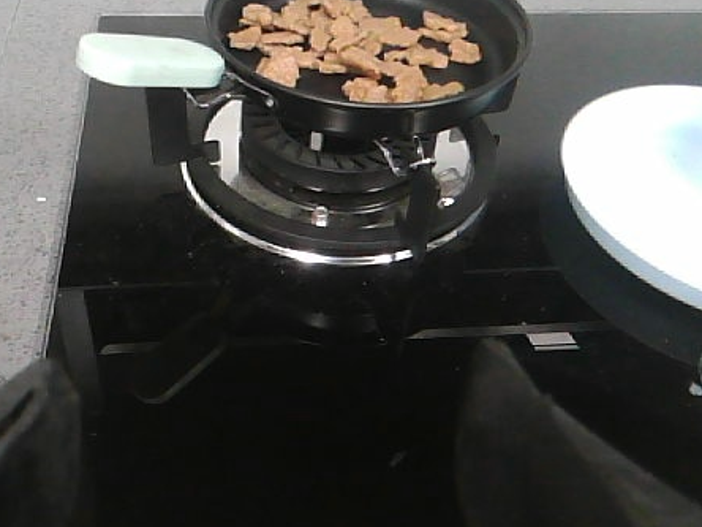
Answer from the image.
> What is the longest measurement of the pale green handle at (116, 59) in inches? Reply in plain English.
Somewhere around 2.4 in.
